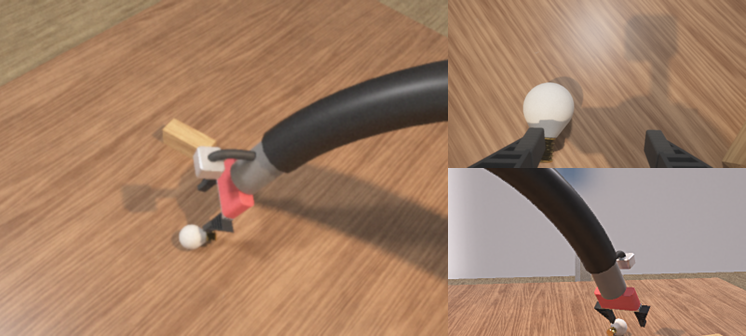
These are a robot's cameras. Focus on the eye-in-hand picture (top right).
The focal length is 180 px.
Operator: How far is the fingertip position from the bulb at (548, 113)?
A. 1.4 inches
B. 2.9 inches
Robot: A.
